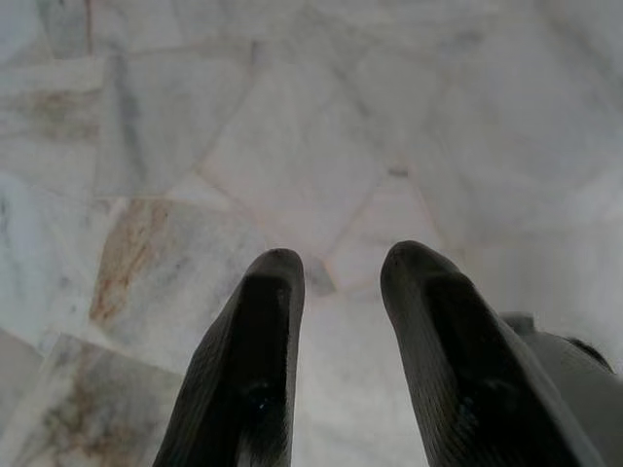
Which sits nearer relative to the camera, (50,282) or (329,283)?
(329,283)

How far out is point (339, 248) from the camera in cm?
70.2

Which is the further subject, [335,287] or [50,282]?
[50,282]

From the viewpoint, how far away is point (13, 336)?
86.9 cm

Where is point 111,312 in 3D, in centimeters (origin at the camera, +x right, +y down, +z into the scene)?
(-42.2, 16.5, 81.2)

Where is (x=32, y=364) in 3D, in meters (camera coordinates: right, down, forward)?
(-0.616, 0.285, 0.852)

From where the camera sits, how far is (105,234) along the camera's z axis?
0.836 m

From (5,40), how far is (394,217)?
1.029m

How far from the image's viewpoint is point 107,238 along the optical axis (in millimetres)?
834

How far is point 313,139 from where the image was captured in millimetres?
741

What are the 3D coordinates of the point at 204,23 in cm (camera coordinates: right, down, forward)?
(-23.7, -44.7, 83.7)

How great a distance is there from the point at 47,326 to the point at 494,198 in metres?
0.937

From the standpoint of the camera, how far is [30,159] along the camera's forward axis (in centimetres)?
90.1

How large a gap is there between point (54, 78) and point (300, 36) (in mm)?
589

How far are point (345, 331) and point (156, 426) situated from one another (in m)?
0.419

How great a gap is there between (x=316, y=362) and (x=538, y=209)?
0.445m

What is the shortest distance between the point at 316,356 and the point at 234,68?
1.949 ft

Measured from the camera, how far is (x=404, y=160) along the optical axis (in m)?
0.689

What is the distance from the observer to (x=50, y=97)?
2.968ft

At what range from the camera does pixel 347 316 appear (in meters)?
0.686
